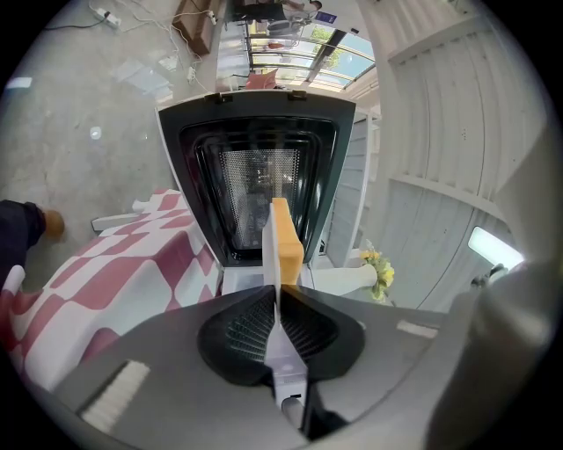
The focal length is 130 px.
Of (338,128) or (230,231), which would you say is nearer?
(338,128)

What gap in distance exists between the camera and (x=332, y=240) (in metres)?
1.872

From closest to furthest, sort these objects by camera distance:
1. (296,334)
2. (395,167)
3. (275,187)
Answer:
1. (296,334)
2. (275,187)
3. (395,167)

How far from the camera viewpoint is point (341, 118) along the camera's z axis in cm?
12.6

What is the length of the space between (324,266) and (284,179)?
1.999m

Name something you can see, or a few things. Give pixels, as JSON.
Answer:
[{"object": "white round plate", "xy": [266, 256]}]

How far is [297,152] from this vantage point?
16.2 cm

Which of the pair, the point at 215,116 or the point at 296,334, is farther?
the point at 215,116

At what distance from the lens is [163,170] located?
1.050 m

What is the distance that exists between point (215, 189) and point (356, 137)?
156.7 centimetres

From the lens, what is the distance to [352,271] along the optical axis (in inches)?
14.83

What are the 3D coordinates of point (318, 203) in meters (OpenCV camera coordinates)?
(0.065, -0.027, 0.215)

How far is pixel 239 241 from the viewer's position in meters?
0.280

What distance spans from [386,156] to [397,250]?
57.74 inches

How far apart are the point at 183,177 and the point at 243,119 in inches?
4.45

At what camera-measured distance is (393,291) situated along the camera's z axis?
1.625 meters

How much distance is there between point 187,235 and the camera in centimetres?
20.4

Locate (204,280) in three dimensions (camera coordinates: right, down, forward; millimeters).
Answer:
(-160, 132, 247)
